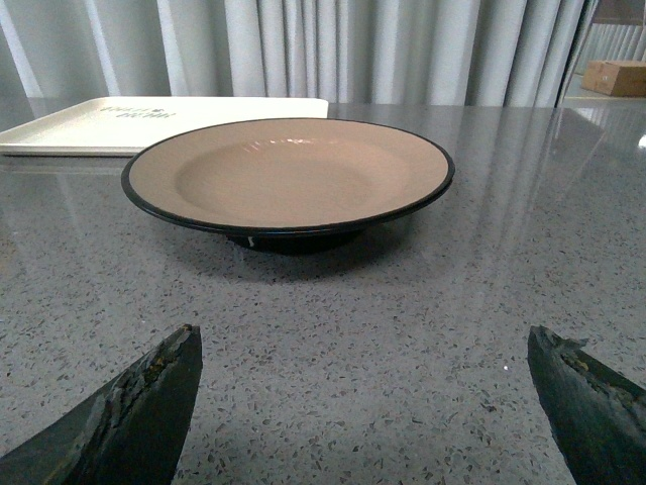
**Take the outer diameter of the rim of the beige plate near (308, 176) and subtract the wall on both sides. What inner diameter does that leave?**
About 8.0 in.

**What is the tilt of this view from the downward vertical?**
About 60°.

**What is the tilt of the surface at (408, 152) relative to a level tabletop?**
About 31°.

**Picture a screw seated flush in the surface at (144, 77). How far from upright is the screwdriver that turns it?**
About 88°.

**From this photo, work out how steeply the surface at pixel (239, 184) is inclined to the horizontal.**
About 11°.

